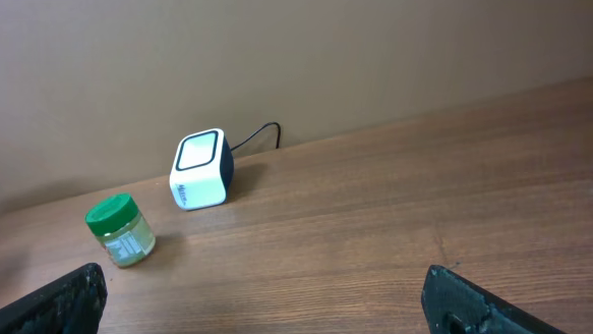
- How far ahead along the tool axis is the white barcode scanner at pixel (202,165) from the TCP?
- Roughly 0.397 meters.
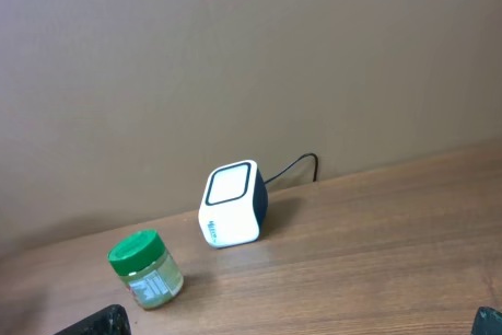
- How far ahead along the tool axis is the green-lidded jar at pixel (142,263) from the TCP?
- Roughly 0.280 meters.
